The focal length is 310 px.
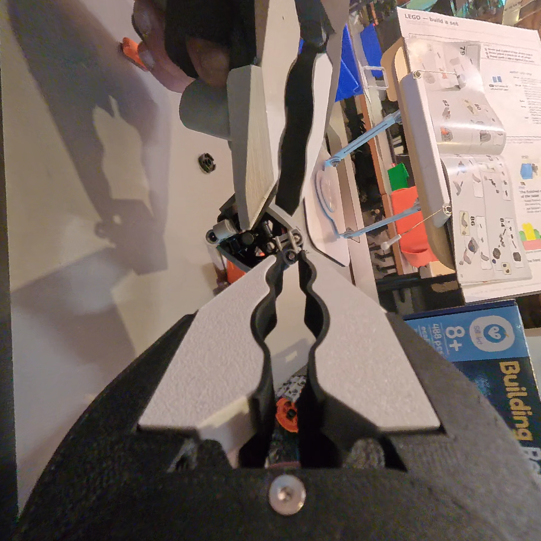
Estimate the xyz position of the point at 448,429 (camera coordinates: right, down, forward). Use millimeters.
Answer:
(37, 33, 59)

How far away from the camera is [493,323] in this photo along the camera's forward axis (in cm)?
34.6

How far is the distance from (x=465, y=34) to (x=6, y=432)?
2.230 ft

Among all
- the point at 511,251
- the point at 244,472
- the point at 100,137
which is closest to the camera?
the point at 244,472

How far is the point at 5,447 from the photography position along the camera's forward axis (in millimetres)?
116

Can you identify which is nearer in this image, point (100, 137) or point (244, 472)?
point (244, 472)

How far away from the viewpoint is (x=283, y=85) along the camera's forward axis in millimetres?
137

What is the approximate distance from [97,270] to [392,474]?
0.579ft

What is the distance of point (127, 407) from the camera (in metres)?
0.068

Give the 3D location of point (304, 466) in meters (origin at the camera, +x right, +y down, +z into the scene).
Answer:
(0.030, 0.164, 0.245)

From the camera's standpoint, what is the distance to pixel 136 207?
0.209 m

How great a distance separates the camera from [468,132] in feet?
1.343

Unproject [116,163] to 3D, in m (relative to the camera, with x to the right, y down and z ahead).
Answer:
(-0.096, -0.066, 0.205)

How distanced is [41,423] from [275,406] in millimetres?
170

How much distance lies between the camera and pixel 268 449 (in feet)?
0.827

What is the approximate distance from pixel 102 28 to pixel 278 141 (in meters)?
0.175

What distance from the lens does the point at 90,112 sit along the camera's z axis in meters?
0.199

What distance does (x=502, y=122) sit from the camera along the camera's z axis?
17.54 inches

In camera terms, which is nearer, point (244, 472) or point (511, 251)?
point (244, 472)

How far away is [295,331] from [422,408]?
0.925 ft

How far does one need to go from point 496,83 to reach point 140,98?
522mm

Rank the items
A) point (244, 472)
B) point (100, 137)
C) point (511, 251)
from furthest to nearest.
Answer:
point (511, 251) → point (100, 137) → point (244, 472)
